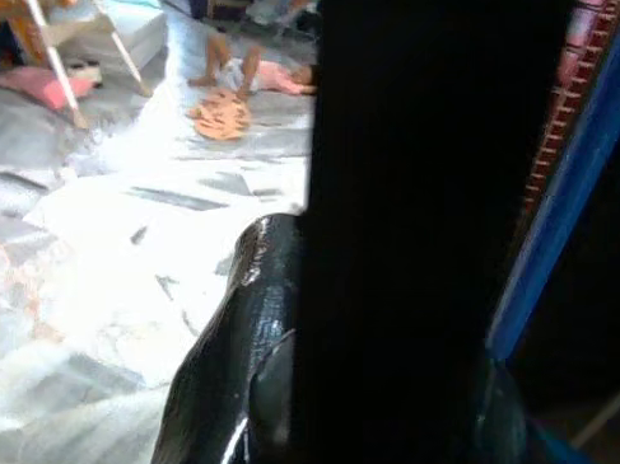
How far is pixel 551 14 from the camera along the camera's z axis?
0.054 m

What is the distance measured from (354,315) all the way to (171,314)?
122.4cm

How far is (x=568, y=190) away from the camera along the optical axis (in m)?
0.338

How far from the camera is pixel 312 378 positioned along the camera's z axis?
6.0cm

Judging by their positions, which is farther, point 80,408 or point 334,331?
point 80,408

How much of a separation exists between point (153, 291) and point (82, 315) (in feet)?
0.588

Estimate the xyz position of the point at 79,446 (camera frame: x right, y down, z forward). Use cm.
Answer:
(-41.6, 38.8, 90.7)

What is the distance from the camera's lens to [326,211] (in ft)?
0.188

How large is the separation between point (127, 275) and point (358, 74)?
53.15 inches

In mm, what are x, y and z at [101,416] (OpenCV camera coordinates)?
(-399, 353, 964)

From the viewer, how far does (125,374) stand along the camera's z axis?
3.459ft

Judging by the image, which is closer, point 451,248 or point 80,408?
point 451,248

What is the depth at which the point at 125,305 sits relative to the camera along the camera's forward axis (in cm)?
121.8

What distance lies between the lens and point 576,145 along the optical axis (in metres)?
0.327

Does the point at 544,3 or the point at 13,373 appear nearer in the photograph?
the point at 544,3

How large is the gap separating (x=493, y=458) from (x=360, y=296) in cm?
2.5

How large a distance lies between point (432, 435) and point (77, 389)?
1.098 m

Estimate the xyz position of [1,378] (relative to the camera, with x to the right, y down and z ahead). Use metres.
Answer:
(-0.612, 0.291, 0.991)

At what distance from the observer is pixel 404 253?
58 millimetres

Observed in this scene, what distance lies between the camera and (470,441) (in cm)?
6.1
